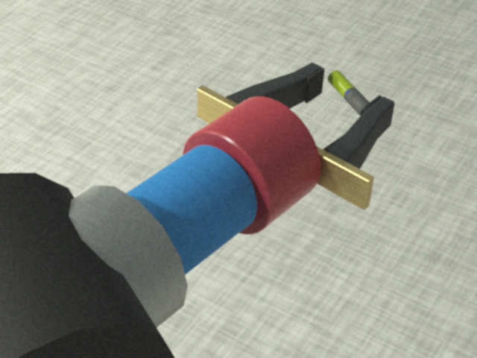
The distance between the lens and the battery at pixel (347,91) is 58.5 centimetres.
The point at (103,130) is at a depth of 105.4 centimetres.
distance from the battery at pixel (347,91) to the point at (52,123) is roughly 56.7 centimetres
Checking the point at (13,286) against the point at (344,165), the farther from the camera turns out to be the point at (344,165).
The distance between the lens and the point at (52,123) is 106.8 centimetres.
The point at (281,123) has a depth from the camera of 50.8 centimetres.
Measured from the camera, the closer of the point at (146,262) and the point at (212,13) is the point at (146,262).
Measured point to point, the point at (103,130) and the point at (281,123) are 57.7 centimetres apart.
